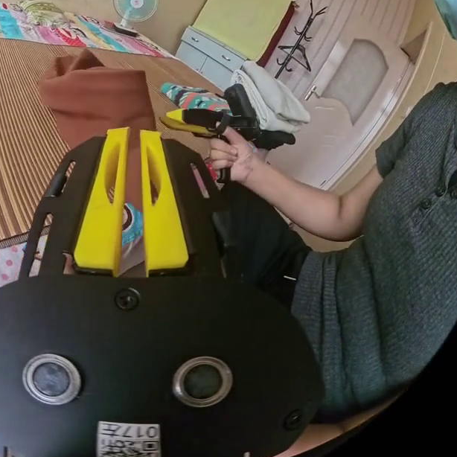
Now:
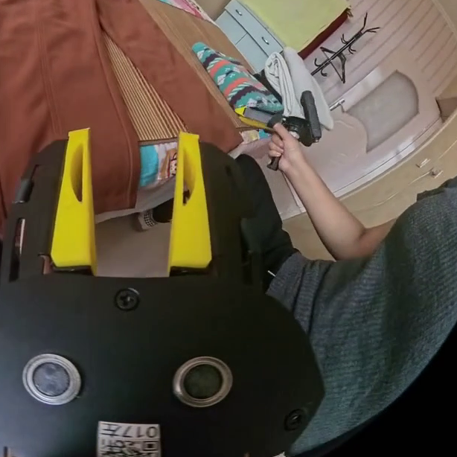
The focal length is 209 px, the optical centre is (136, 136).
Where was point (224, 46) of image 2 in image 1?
[189, 77]
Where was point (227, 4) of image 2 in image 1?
[182, 34]
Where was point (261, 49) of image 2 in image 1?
[225, 67]
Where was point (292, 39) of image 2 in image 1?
[251, 48]
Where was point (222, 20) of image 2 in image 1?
[181, 52]
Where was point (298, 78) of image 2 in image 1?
[263, 86]
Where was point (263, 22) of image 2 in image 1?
[220, 42]
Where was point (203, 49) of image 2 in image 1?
[171, 88]
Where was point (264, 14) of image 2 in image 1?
[218, 34]
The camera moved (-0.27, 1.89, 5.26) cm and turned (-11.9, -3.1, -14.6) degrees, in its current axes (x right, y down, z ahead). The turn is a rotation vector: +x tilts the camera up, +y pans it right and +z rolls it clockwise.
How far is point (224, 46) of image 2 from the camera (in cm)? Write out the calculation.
Same point in image 1: (189, 77)
Lens distortion: too large to triangulate
Estimated depth ≈ 118.3 cm
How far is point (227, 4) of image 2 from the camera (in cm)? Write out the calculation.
Same point in image 1: (182, 34)
Lens distortion: too large to triangulate
Estimated depth ≈ 225.6 cm
